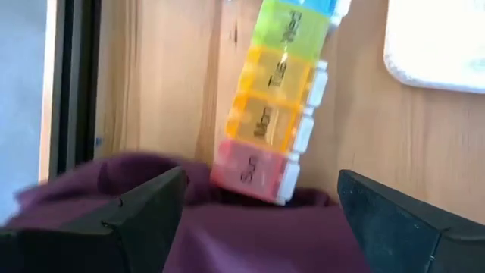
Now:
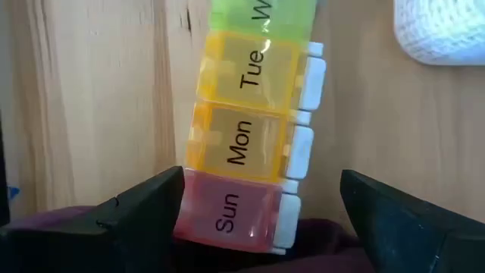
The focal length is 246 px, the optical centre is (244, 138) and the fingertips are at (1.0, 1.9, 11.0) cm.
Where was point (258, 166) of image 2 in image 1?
[273, 140]
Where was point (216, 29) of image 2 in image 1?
[255, 44]
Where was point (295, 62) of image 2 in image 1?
[307, 73]
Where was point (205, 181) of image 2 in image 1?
[237, 146]
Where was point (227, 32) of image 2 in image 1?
[263, 47]
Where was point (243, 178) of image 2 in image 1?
[263, 147]
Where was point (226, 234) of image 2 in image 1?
[246, 185]
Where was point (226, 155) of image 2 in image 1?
[253, 129]
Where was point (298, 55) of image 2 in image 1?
[309, 68]
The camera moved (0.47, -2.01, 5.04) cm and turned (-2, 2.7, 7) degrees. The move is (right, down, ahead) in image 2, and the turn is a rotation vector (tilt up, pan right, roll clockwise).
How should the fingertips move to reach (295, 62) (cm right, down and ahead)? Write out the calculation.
Match in image 1: (307, 73)
Lens distortion: small
Without the rotation = (307, 73) rotated by (2, -2.7, -7) degrees = (287, 58)
Disparity in x = 287 - 295 = -8 px, too small to triangulate
Estimated depth ≈ 10.3 cm
Right of the camera = (x - centre x) * depth / focal length = (295 - 244) * 10.3 / 246 = 2.1 cm
Down from the camera = (y - centre y) * depth / focal length = (62 - 138) * 10.3 / 246 = -3.2 cm
Offset = (right, down, depth) - fingertips = (2.1, -3.2, 10.3) - (1.0, 1.9, 11.0) = (1.1, -5.1, -0.7) cm
Between the fingers? no
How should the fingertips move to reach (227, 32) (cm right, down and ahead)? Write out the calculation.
Match in image 1: (263, 47)
Lens distortion: small, but there's too little parallax to triangulate reliably
Estimated depth ≈ 10.3 cm
Right of the camera = (x - centre x) * depth / focal length = (227 - 244) * 10.3 / 246 = -0.7 cm
Down from the camera = (y - centre y) * depth / focal length = (32 - 138) * 10.3 / 246 = -4.4 cm
Offset = (right, down, depth) - fingertips = (-0.7, -4.4, 10.3) - (1.0, 1.9, 11.0) = (-1.7, -6.3, -0.7) cm
Between the fingers? no
